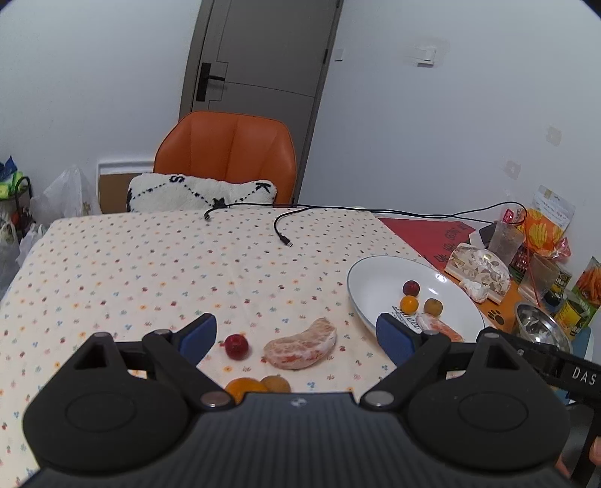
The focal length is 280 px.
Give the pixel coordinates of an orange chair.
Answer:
[225, 154]

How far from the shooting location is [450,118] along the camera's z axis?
2.918ft

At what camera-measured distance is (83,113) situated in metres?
1.093

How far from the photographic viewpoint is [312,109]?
171.2cm

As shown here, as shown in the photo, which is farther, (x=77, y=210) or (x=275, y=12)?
(x=275, y=12)

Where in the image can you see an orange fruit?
(246, 389)

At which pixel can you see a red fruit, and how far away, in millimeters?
(237, 346), 250 millimeters

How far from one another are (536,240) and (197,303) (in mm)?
874

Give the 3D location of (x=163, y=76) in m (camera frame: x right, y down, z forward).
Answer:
(-0.762, -0.984, 1.216)

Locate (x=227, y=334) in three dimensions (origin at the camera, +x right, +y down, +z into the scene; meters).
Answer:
(-0.075, 0.088, 0.279)

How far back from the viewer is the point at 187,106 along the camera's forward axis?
1.371 m

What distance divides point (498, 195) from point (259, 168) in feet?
2.723

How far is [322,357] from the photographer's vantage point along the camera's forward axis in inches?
11.00

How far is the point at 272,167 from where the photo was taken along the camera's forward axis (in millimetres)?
876

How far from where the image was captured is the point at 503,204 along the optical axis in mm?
747

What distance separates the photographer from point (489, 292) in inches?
17.43

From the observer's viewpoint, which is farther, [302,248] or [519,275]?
[519,275]

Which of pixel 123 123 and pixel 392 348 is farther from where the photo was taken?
pixel 123 123

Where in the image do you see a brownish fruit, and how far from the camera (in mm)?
(276, 384), 218 mm

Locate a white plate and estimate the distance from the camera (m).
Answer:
[376, 278], 0.397 m

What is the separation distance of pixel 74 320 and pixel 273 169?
749mm

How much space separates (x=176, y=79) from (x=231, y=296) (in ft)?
4.989
